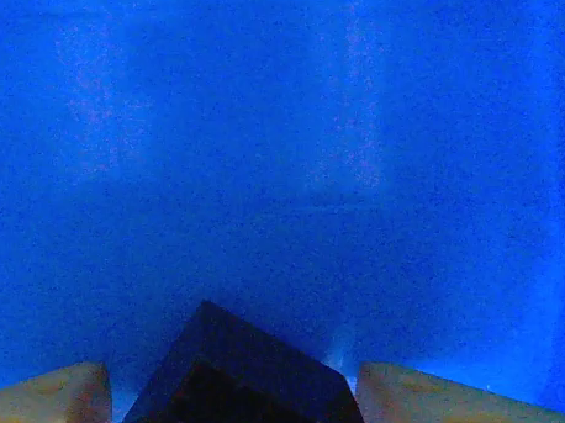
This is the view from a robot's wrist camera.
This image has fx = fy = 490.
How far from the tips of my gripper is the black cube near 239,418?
20 millimeters
